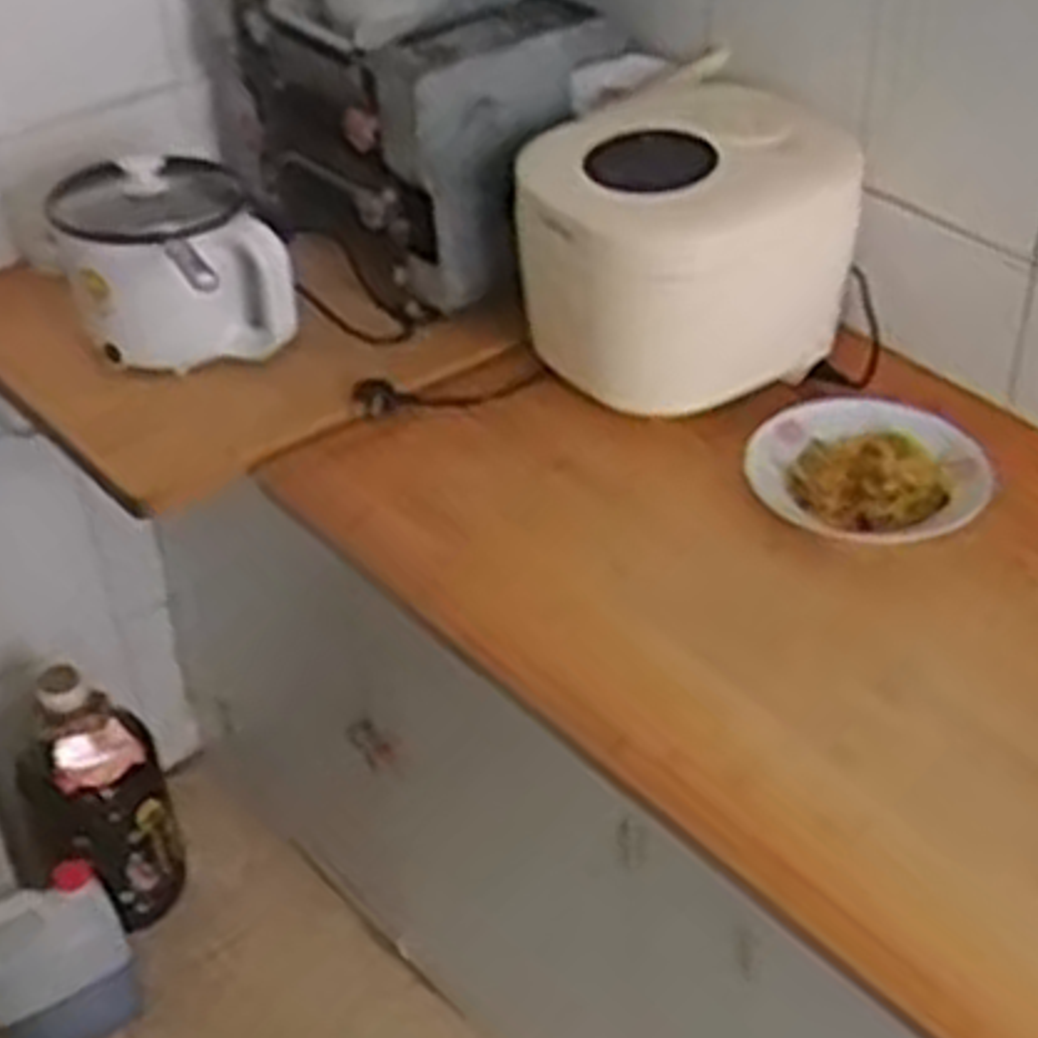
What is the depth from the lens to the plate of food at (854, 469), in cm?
138.0
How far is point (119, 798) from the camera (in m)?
1.807
